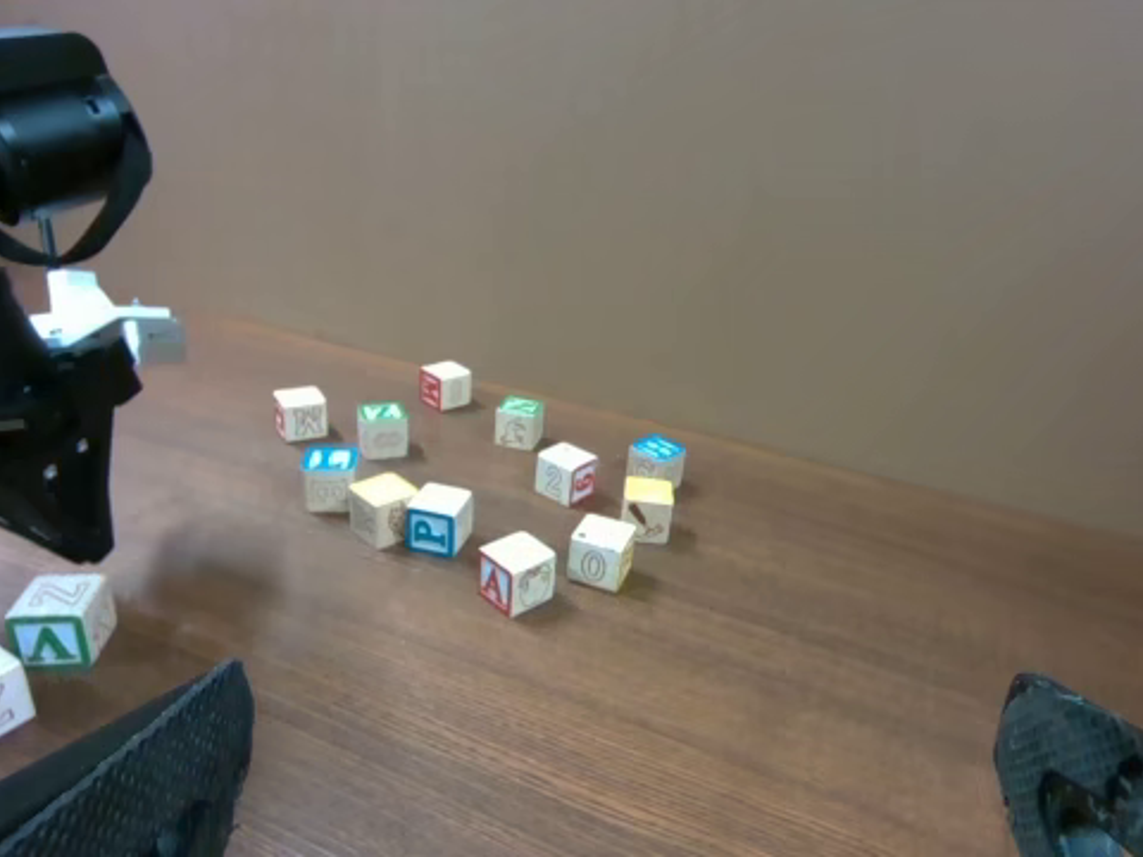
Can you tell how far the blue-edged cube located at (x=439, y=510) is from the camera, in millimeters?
434
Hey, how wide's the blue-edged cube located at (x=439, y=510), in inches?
1.5
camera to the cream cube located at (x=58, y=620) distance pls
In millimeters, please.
325
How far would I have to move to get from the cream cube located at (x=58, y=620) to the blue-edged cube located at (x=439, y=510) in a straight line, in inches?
7.0
